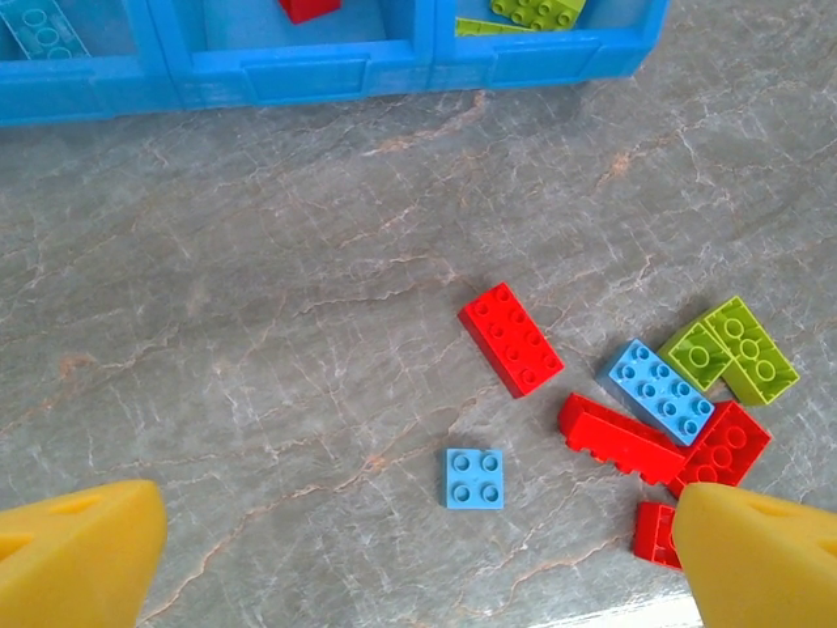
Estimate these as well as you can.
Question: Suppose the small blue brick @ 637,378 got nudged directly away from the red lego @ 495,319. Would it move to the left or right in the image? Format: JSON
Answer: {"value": "right"}

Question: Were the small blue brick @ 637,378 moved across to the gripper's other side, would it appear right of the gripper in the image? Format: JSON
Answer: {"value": "no"}

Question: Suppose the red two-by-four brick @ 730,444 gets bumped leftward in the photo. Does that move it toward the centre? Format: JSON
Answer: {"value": "yes"}

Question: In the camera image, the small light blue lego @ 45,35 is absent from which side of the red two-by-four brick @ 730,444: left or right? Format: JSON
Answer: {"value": "right"}

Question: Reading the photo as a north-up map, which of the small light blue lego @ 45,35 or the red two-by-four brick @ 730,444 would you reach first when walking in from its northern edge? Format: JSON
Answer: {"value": "the small light blue lego"}

